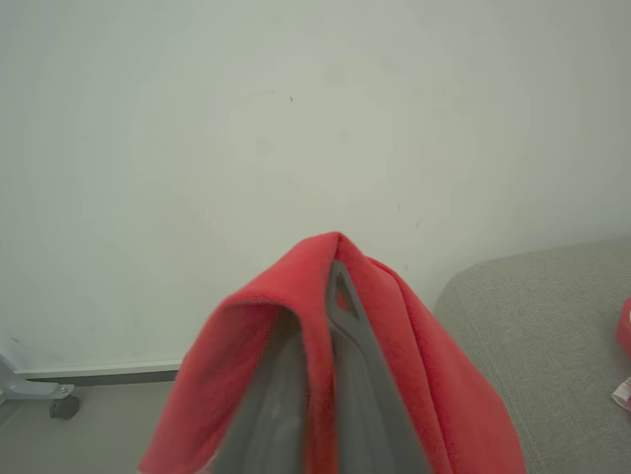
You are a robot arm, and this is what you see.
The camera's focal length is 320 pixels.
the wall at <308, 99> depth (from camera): 51 cm
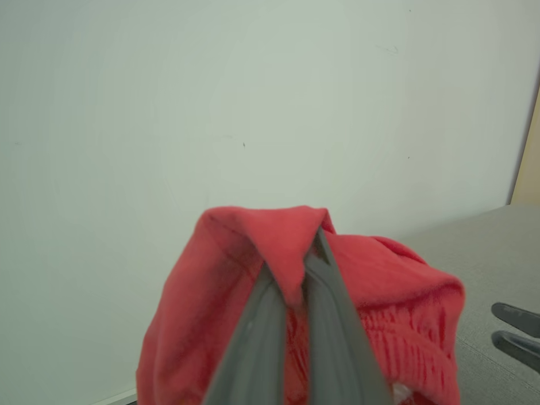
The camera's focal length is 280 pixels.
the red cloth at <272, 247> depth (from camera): 8 cm
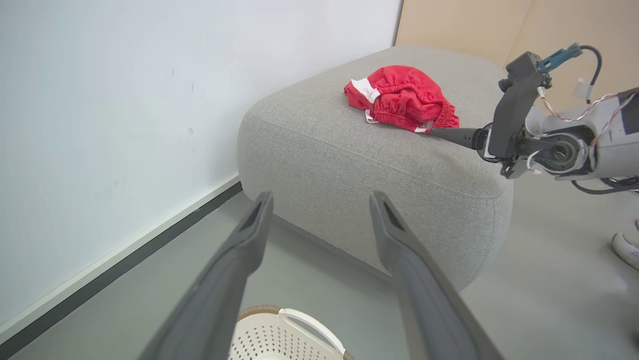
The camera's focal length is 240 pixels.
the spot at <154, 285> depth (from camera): 52 cm
